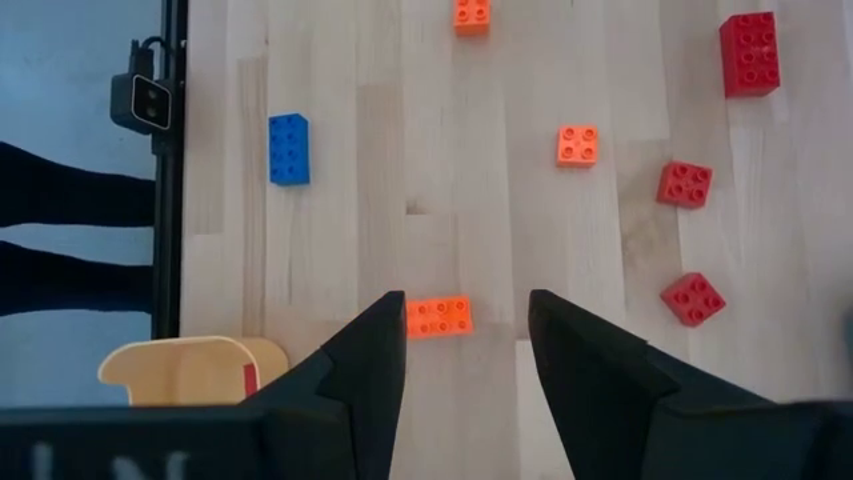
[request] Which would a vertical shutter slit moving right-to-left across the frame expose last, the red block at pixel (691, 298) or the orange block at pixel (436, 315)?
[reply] the orange block
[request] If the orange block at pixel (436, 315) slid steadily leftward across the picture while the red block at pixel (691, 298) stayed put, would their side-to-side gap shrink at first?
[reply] no
